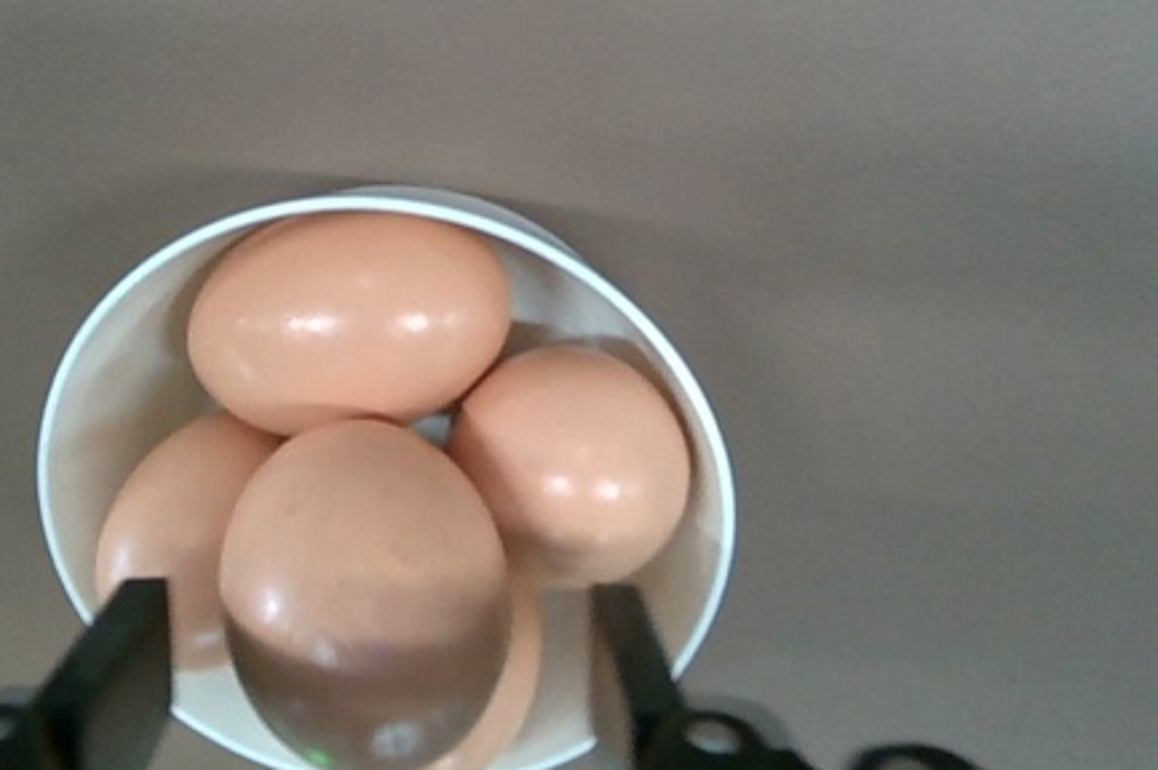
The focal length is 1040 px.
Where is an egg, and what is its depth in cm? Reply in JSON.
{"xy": [332, 316], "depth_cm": 17.6}
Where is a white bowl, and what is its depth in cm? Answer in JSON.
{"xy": [124, 389], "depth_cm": 19.5}
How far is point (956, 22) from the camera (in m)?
0.185
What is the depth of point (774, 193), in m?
0.199
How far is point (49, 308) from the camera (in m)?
0.222
